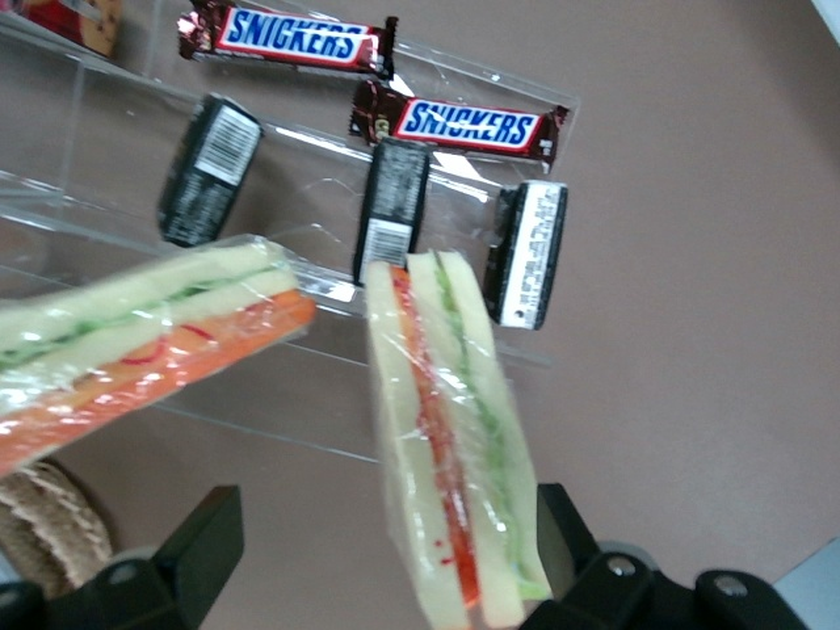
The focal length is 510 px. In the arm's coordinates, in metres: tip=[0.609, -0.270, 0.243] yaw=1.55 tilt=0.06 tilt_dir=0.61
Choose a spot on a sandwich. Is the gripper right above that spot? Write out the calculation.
Sandwich: pixel (452, 446)
Spot straight below the gripper: (396, 450)
Error right in the picture ≈ 0.020 m
Error up in the picture ≈ -0.001 m
Picture right, in the arm's axes = (cos(yaw), sin(yaw)) = (cos(1.55), sin(1.55)) = (0.021, 1.000)
Picture up, in the arm's axes = (-sin(yaw), cos(yaw)) = (-1.000, 0.021)
Move = error right × picture right + error up × picture up = 0.020 × (0.021, 1.000) + (-0.001) × (-1.000, 0.021) = (0.001, 0.020) m
New position = tip + move = (0.609, -0.270) + (0.001, 0.020) = (0.610, -0.250) m
Distance to move = √(0.001² + 0.020²) = 0.02002 m
Lined up (within 0.02 m)? 0.02002 ≥ 0.02, so no
